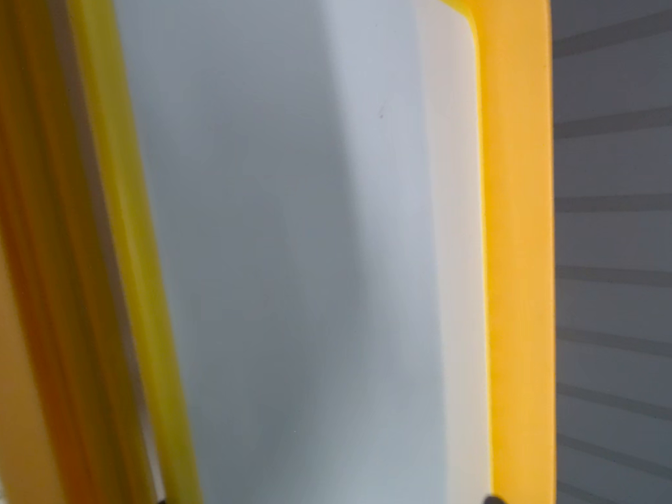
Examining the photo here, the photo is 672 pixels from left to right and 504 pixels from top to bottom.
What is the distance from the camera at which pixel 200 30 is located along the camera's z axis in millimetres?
94

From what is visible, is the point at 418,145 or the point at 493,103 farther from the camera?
the point at 493,103

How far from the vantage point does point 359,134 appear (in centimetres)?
14.4

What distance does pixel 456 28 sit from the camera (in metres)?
0.218

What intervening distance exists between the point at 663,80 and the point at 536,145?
14.9cm

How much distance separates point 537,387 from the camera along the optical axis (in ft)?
0.858

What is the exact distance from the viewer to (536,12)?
218 millimetres

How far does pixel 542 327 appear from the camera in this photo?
0.832 ft

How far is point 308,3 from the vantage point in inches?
4.73

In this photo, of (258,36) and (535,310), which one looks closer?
(258,36)

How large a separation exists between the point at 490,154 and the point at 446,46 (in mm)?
63

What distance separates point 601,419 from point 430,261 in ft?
1.053

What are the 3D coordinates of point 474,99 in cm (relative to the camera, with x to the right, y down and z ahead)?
(7.3, -7.5, 23.9)

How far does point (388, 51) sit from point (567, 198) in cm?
27.2

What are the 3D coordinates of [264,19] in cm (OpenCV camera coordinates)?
(-1.7, -5.2, 10.7)

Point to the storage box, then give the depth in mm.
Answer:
(519, 221), 247 mm

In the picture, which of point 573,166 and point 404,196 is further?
point 573,166

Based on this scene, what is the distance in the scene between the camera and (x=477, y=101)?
24.1 cm

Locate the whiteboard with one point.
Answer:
[297, 221]
